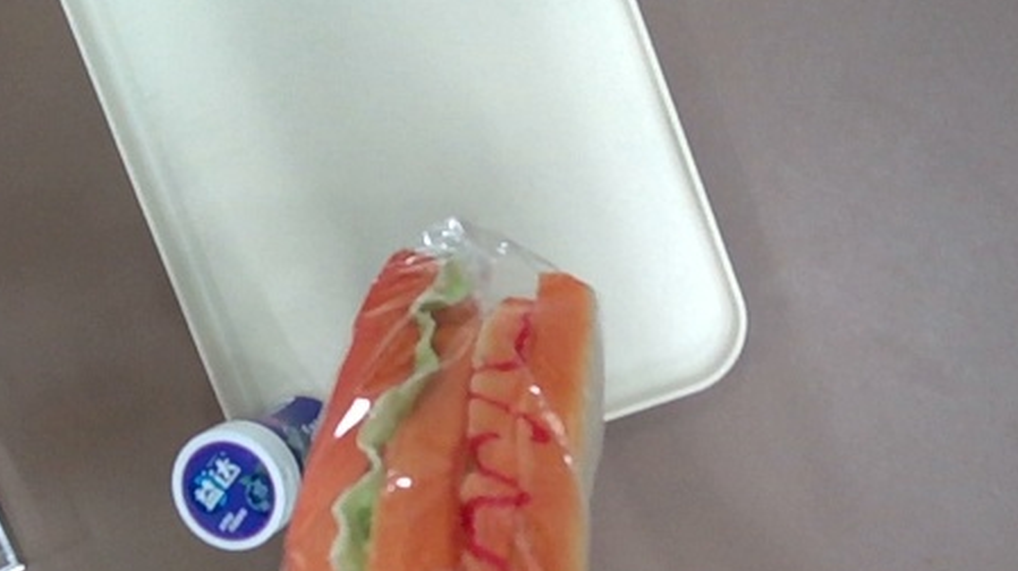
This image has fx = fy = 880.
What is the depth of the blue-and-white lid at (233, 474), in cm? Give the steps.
Actual size: about 5.5 cm
Edges: (210, 428), (267, 542)
Size in the image = sqrt((267 - 210)^2 + (542 - 428)^2) = 127 px
Depth = focal length * actual size / size in the image = 880 * 5.5 / 127 = 38.1 cm
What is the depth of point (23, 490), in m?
0.50
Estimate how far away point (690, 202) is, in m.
0.40
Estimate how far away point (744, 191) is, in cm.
39.9
